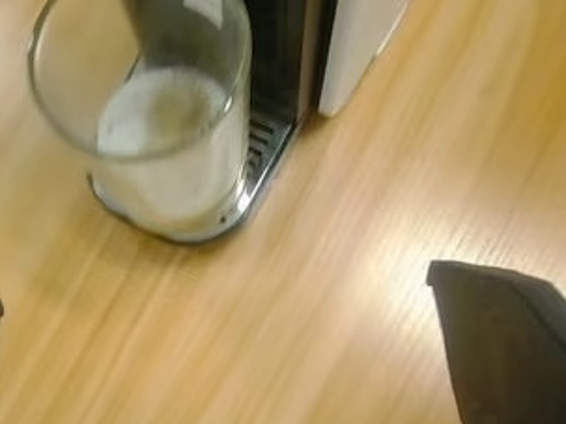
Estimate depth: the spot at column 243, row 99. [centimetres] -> 19.7 cm
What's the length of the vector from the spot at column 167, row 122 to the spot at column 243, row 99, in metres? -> 0.055 m
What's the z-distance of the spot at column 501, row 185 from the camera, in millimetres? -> 292 mm
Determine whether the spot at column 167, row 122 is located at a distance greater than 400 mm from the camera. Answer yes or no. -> no
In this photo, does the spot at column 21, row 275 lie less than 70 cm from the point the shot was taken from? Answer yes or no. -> yes
